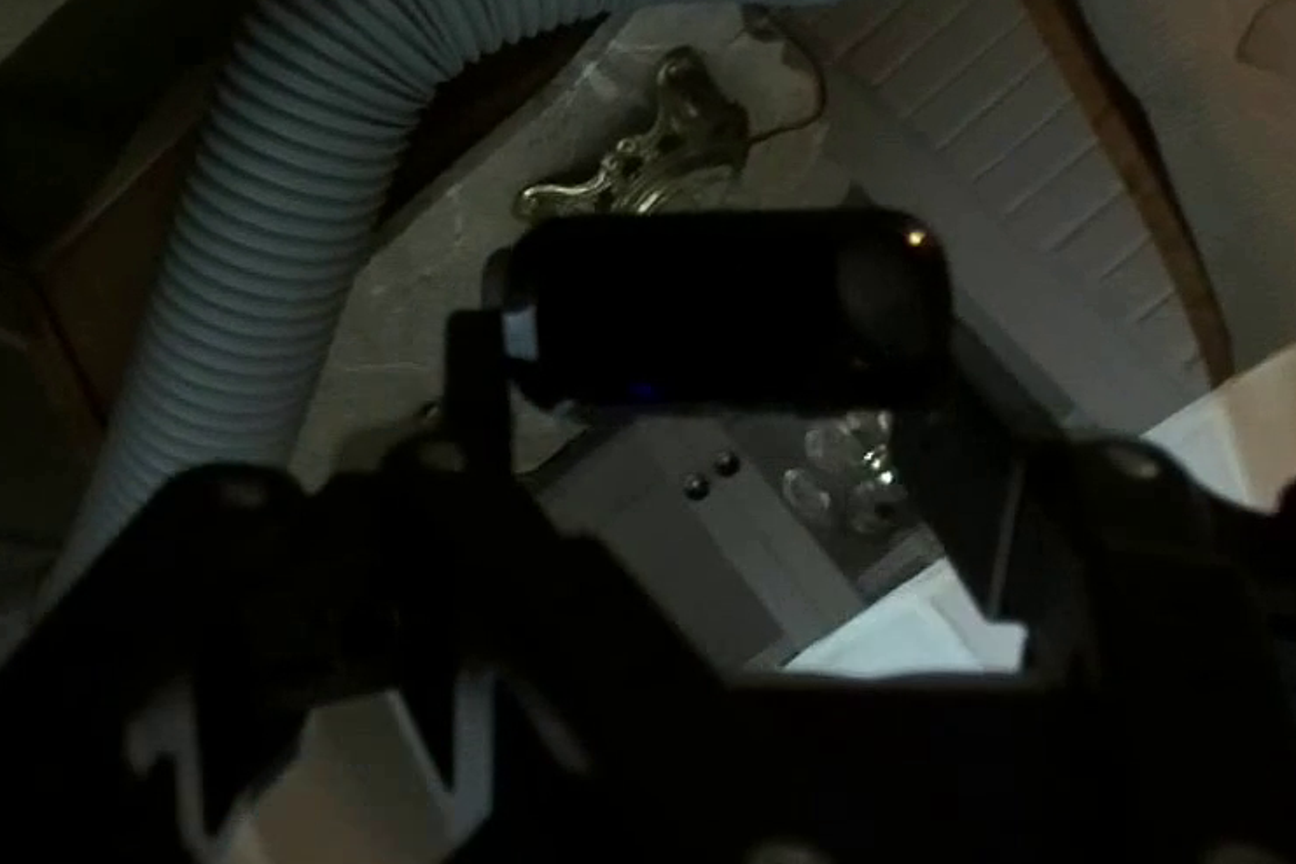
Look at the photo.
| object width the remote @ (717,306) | 2.4 centimetres |
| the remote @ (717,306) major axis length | 5.3 centimetres |
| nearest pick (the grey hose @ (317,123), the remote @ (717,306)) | The remote |
